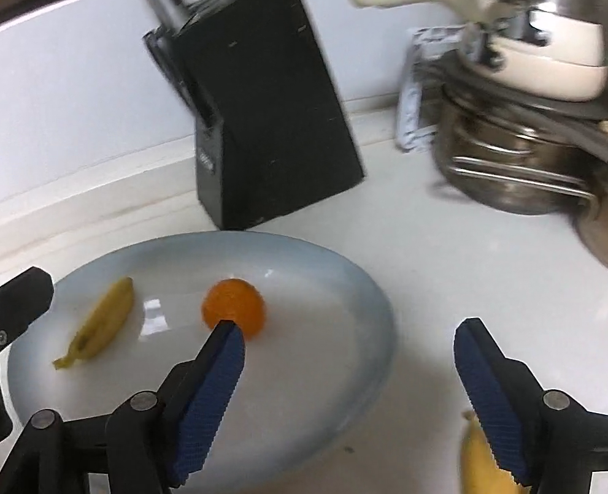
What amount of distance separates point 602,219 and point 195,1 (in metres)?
0.47

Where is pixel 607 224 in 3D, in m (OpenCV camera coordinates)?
(0.296, -0.017, 0.284)

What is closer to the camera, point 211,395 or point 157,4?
point 211,395

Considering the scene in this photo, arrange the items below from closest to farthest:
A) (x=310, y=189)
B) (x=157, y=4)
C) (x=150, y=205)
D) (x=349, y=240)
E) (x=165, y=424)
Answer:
1. (x=165, y=424)
2. (x=157, y=4)
3. (x=349, y=240)
4. (x=310, y=189)
5. (x=150, y=205)

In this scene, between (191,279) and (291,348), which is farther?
(191,279)

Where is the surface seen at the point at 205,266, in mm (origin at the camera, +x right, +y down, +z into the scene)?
(-87, 18, 326)

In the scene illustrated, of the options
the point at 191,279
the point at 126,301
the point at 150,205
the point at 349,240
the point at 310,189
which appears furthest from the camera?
the point at 150,205

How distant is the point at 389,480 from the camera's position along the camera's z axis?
0.19 meters

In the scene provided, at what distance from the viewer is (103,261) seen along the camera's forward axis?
31.7 centimetres

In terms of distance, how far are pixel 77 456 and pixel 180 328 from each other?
0.22m

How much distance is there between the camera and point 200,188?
0.39 metres

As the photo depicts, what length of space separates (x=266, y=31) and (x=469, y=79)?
21.0 centimetres

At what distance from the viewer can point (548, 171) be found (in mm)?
312

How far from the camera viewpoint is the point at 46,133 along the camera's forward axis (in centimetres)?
32.6

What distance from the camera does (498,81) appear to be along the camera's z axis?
310 mm

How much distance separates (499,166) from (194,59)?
0.934 ft

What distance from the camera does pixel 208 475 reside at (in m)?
0.19

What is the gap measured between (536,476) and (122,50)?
421 mm

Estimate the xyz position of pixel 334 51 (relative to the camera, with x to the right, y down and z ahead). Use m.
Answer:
(0.032, -0.235, 0.411)

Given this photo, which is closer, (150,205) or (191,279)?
(191,279)

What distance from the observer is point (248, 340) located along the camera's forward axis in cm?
27.3

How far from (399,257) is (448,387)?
0.13m

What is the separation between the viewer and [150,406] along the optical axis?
0.250 feet
